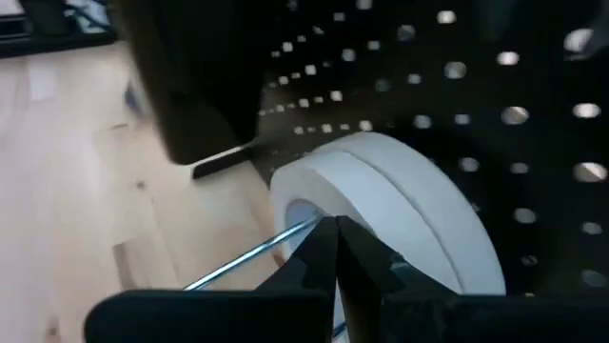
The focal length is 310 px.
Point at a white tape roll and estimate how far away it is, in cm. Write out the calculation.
Position in the image: (413, 174)
Opposite edges: (350, 135), (503, 279)
Apparent span = sqrt((503 - 350)**2 + (279 - 135)**2) = 210 px
True span ~ 8.3 cm
Distance = focal length * true span / apparent span = 310 * 8.3 / 210 = 12.3 cm
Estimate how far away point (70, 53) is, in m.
0.433
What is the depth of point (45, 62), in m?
0.415
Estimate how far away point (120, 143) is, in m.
0.356
